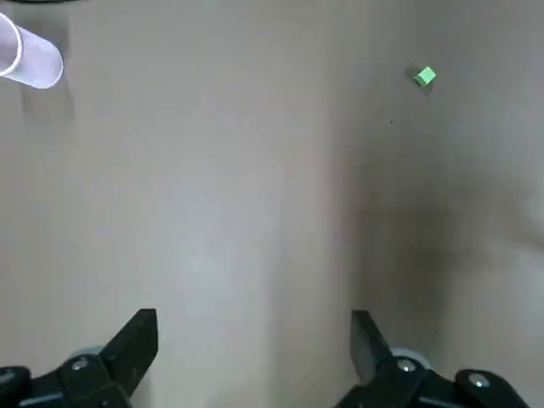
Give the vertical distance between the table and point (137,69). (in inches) 0.0 in
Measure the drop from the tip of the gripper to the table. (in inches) 17.0 in
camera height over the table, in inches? 22.8 in
